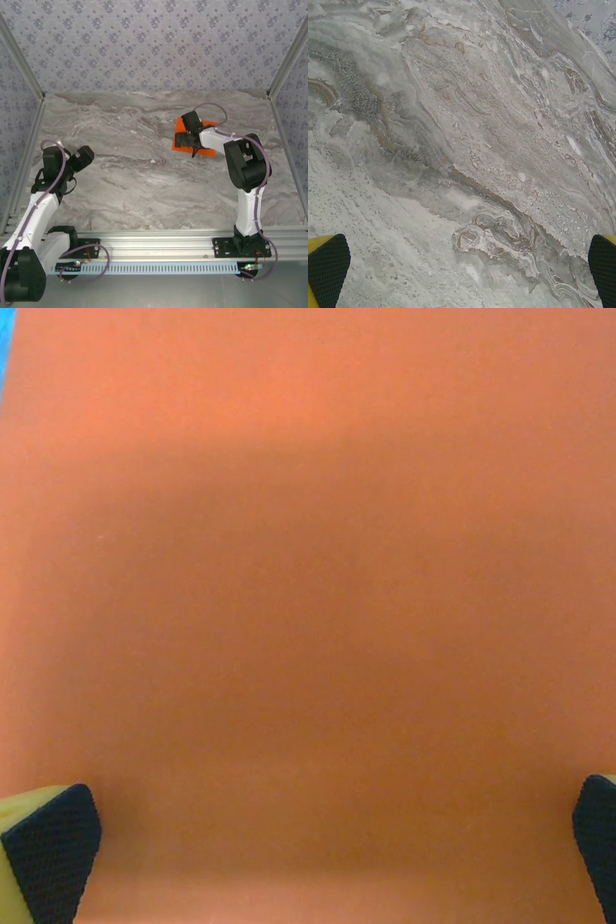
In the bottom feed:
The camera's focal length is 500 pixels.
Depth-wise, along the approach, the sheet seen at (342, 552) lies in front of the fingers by 1.0 in.
